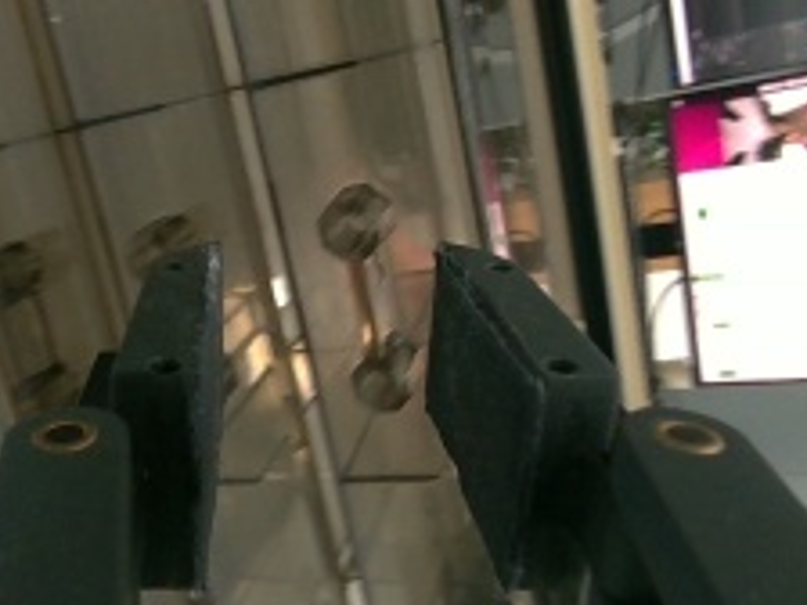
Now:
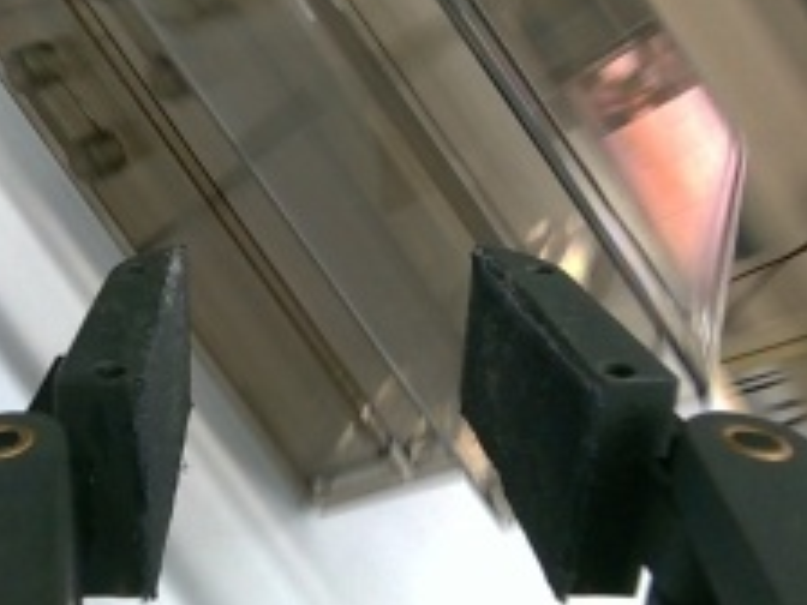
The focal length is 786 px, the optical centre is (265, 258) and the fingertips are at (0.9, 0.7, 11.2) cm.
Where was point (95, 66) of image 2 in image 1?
[70, 266]
